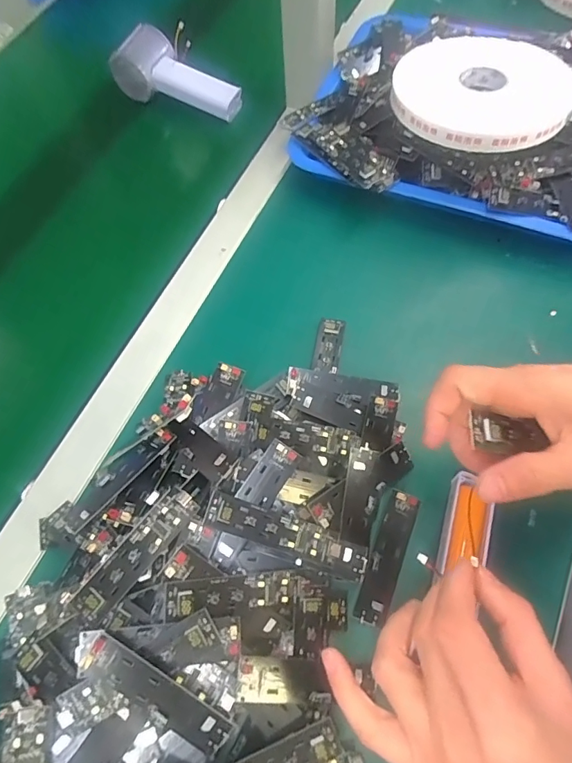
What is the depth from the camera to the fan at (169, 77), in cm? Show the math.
Edges: (120, 45), (229, 122)
Real size across the line of sight ~ 15.0 cm
Size in pixels = sqrt((229 - 120)**2 + (122 - 45)**2) = 133 px
Focal length ~ 460 px
Distance from the camera = focal length * real size / size in pixels = 460 * 15.0 / 133 = 51.9 cm
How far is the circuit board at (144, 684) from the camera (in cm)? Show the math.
Edges: (78, 643), (225, 742)
Real size across the line of sight ~ 9.9 cm
Size in pixels = sqrt((225 - 78)**2 + (742 - 643)**2) = 177 px
Distance from the camera = focal length * real size / size in pixels = 460 * 9.9 / 177 = 25.7 cm
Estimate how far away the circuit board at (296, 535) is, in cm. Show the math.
Edges: (206, 511), (365, 566)
Real size across the line of sight ~ 11.2 cm
Size in pixels = sqrt((365 - 206)**2 + (566 - 511)**2) = 168 px
Distance from the camera = focal length * real size / size in pixels = 460 * 11.2 / 168 = 30.7 cm
